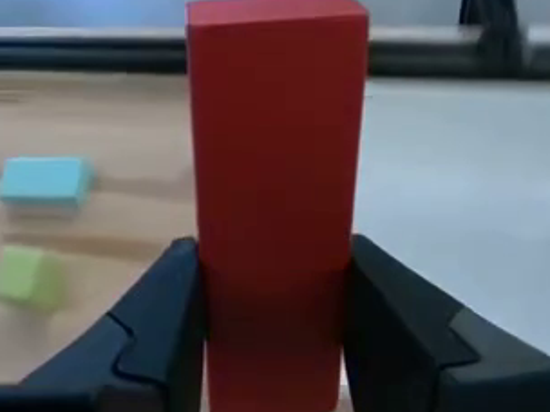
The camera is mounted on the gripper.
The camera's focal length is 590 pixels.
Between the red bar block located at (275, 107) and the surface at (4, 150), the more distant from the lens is the surface at (4, 150).
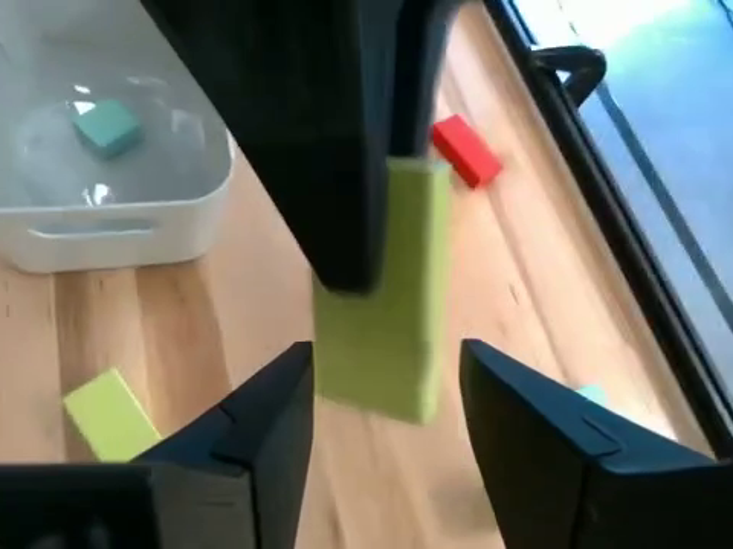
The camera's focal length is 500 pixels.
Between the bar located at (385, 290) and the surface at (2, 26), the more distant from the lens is the surface at (2, 26).
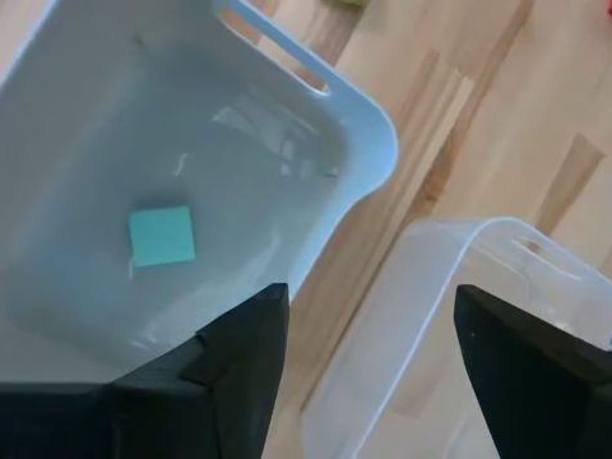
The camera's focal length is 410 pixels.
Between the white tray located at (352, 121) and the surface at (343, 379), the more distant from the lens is the surface at (343, 379).
